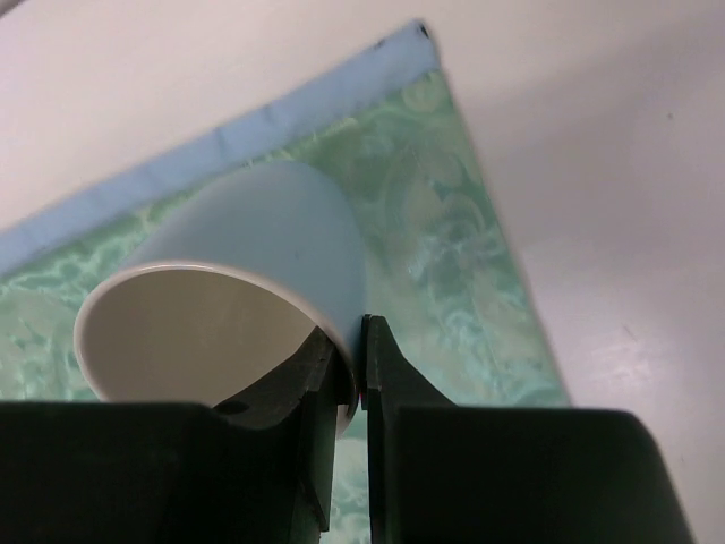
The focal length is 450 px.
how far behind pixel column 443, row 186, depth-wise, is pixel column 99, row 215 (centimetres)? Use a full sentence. With pixel column 443, row 186 set to zero depth, pixel column 99, row 215 sits at 4.4 centimeters.
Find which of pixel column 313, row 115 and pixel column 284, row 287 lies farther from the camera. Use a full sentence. Of pixel column 313, row 115 and pixel column 284, row 287, the one with the larger depth is pixel column 313, row 115.
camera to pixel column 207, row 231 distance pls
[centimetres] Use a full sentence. From the lens, pixel column 207, row 231 is about 12.3 centimeters away.
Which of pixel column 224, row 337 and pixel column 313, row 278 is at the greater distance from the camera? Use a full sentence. Between pixel column 313, row 278 and pixel column 224, row 337, the one that lies farther from the camera is pixel column 224, row 337.
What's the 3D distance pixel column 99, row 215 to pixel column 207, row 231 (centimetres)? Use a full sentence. Pixel column 99, row 215 and pixel column 207, row 231 are 21.2 centimeters apart.
